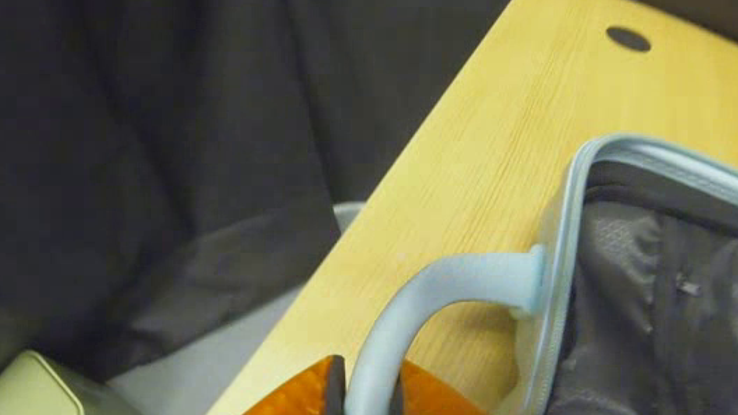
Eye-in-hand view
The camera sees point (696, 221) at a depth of nineteen centimetres.
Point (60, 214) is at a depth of forty-five centimetres.
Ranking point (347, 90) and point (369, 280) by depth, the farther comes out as point (347, 90).
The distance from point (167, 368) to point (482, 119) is eighty centimetres.
